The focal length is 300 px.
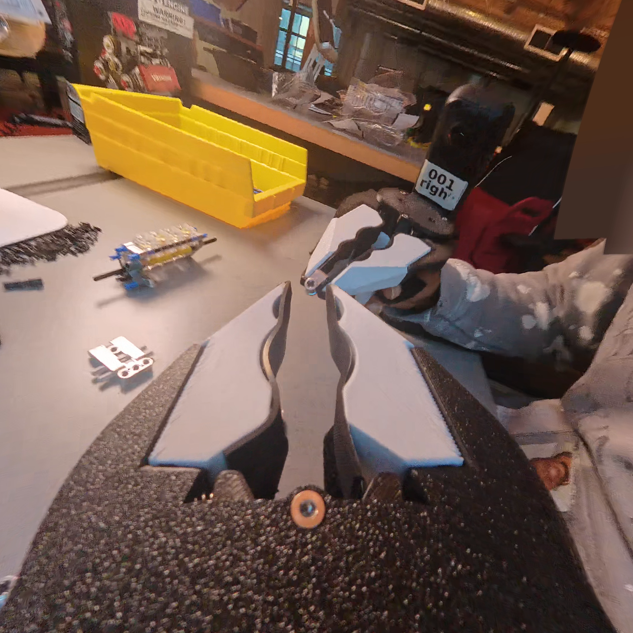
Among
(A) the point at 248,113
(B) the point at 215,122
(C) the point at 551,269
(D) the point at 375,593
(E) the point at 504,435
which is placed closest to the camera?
(D) the point at 375,593

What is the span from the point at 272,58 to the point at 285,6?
1007mm

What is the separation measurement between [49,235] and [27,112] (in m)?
2.138

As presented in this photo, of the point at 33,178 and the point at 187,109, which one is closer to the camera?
the point at 33,178

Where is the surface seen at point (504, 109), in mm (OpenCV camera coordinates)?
(119, -131, 194)

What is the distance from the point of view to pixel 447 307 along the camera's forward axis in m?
0.343

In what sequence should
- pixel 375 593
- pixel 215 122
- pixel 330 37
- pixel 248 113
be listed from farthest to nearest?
pixel 330 37 → pixel 248 113 → pixel 215 122 → pixel 375 593

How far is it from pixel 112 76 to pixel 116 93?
0.087 meters

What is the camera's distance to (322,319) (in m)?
0.342

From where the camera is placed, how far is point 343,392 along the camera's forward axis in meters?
0.079

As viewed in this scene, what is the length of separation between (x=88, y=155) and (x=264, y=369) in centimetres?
62.3

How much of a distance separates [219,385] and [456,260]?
0.345 metres

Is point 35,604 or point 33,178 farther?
point 33,178

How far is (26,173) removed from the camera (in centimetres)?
39.4

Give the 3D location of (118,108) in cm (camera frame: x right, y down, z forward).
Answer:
(-26.9, -28.1, 40.7)

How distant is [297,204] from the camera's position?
629 millimetres

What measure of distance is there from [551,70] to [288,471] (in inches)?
283.45

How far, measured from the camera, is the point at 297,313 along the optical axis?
335 mm

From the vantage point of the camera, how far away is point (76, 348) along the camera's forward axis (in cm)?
21.8

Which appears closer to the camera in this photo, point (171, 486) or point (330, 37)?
point (171, 486)

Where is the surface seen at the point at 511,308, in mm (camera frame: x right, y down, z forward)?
(227, -8, 351)

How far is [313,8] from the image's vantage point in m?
0.814

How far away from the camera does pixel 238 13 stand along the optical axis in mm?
4228
